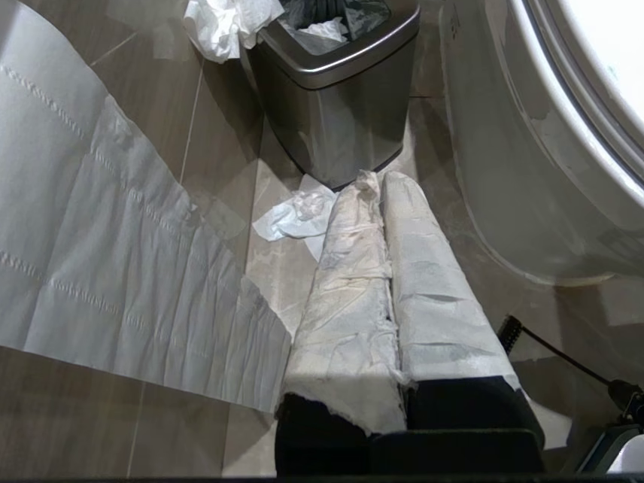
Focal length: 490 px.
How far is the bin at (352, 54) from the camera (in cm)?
58.8
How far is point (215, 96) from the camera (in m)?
0.598
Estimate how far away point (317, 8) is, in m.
0.676
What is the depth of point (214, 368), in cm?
32.9
